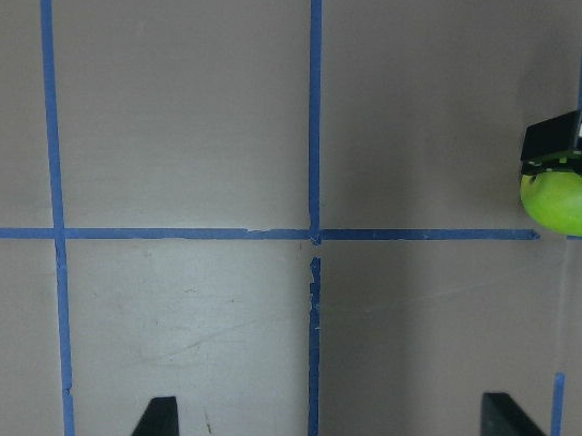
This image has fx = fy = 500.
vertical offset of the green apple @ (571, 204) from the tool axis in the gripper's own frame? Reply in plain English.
For the arm to point straight at the green apple @ (571, 204), its up/down shift in the gripper frame is 4.9 cm up.
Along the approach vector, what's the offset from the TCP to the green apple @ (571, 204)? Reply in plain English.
Projected onto the approach axis, the distance from the fingertips to the green apple @ (571, 204) comes to 24.6 cm.
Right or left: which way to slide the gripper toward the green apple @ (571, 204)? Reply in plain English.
In the photo, the green apple @ (571, 204) is found to the right of the gripper.
